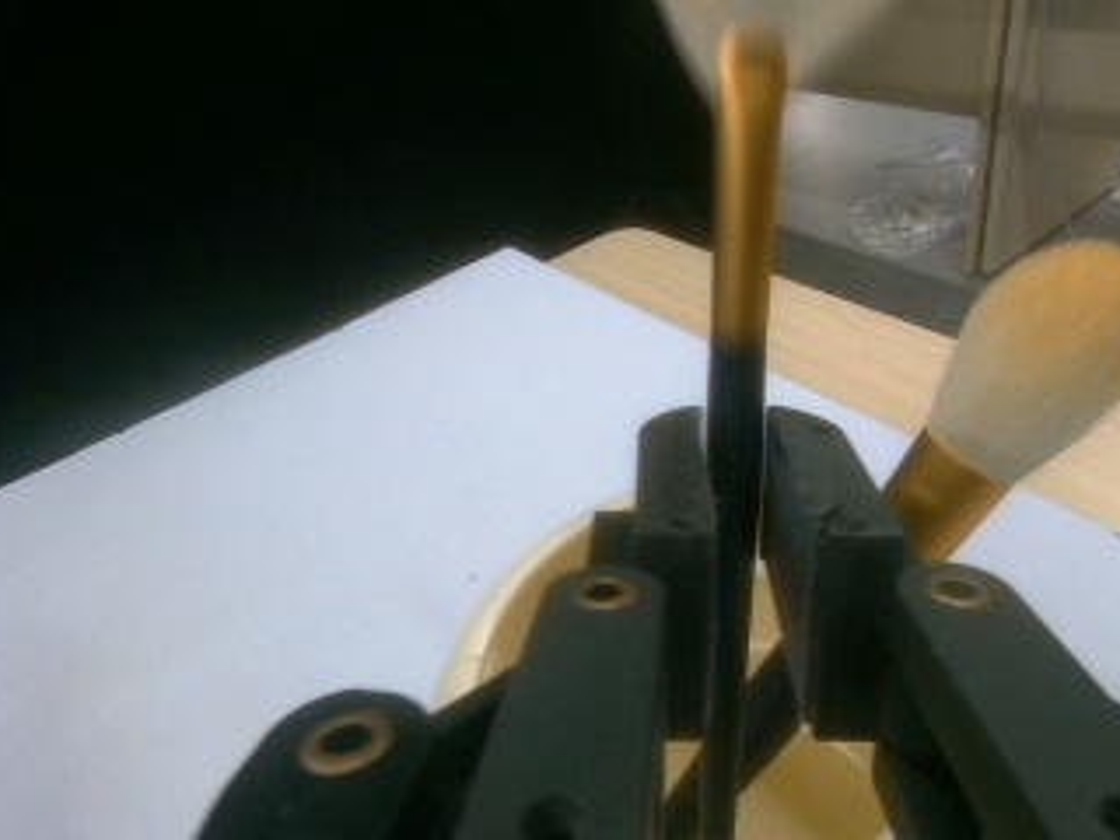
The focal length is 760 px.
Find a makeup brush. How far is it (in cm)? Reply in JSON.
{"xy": [1055, 344], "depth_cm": 10.5}
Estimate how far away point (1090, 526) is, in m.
0.26
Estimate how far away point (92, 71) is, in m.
0.37
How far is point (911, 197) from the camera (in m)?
1.99
